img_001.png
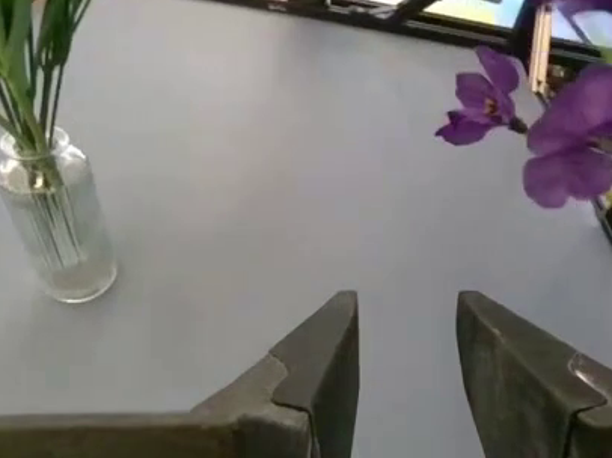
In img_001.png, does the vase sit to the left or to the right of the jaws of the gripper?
Left

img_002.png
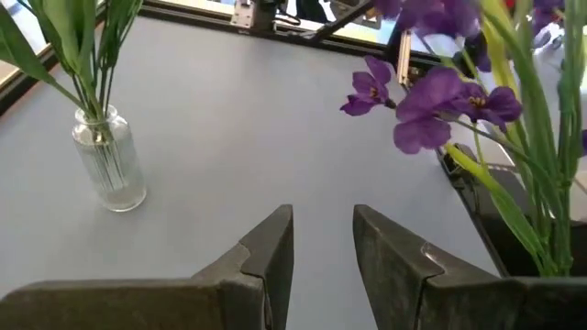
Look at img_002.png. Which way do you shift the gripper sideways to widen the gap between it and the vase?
Right

